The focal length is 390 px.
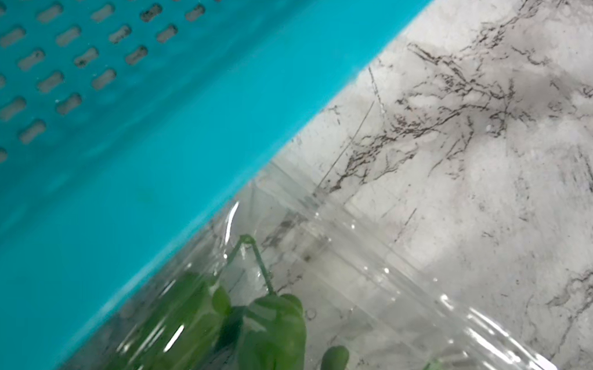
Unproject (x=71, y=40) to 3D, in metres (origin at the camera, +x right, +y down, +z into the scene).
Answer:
(-0.076, -0.045, 0.126)

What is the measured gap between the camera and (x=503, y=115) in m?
0.225

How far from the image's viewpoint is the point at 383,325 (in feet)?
0.570

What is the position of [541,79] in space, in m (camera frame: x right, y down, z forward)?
(0.140, -0.057, 0.244)

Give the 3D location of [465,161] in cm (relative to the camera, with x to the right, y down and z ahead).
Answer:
(8.3, -1.0, 20.6)

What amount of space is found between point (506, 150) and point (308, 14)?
0.200 m

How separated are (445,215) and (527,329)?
7.9 centimetres

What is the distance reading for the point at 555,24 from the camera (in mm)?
256

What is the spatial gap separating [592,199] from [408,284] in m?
0.151

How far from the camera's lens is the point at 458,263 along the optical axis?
196mm

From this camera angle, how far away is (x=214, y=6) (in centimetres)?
15.1

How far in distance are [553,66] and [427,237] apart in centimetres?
14.0

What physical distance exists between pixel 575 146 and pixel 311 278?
19.5 cm

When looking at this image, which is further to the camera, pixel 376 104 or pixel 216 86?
pixel 376 104

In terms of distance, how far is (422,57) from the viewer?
0.200 meters

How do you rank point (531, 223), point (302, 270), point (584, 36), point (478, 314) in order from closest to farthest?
point (302, 270) < point (478, 314) < point (531, 223) < point (584, 36)

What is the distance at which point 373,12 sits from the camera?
60 mm

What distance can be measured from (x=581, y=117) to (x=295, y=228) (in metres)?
0.208

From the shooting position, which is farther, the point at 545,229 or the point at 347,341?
the point at 545,229

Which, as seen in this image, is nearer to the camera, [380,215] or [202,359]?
[202,359]

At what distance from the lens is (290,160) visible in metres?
0.159

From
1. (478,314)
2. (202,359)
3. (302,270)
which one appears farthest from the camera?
(478,314)

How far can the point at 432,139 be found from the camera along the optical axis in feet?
0.646
